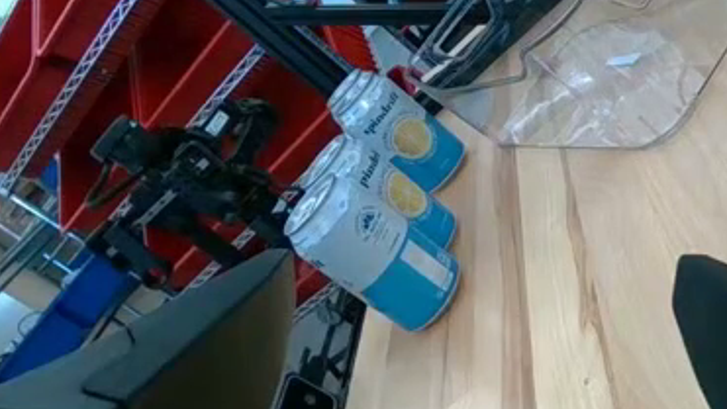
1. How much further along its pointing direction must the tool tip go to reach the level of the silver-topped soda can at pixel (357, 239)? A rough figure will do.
286mm
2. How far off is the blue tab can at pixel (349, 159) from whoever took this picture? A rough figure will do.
486mm
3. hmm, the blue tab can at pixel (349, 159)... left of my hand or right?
left
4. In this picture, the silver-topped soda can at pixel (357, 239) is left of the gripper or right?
left
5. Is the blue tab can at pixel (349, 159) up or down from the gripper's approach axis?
down
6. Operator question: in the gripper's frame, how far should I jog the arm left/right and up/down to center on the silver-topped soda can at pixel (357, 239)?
left 58mm, down 144mm
